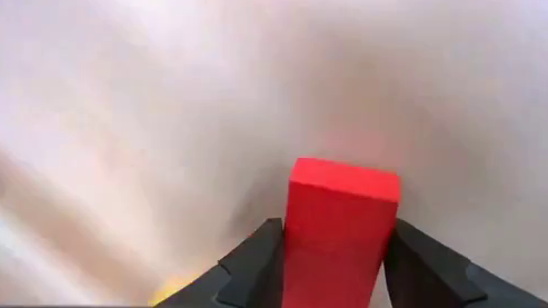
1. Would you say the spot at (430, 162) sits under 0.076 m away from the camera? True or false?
false
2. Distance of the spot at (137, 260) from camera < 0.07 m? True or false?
false
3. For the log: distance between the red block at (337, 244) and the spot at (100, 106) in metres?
0.096 m
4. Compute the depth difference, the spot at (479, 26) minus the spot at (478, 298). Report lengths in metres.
0.022 m
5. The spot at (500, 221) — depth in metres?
0.094 m
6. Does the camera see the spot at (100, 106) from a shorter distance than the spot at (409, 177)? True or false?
false
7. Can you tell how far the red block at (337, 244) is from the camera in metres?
0.099 m
